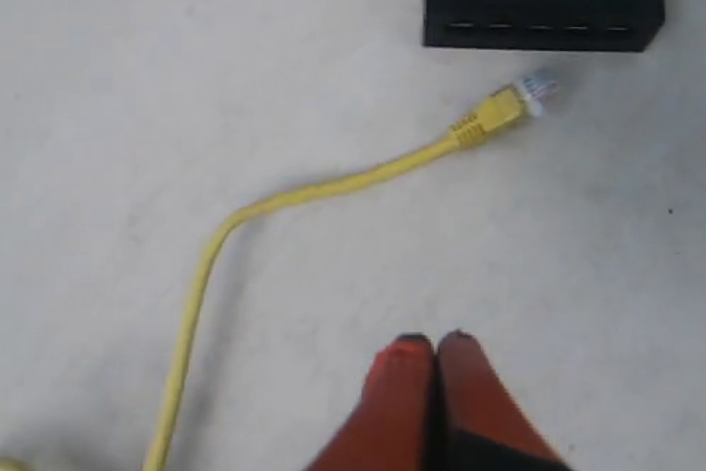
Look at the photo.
jaws-to-plug at [539, 87] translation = 35 millimetres to the right, then 25 millimetres up, then 129 millimetres forward
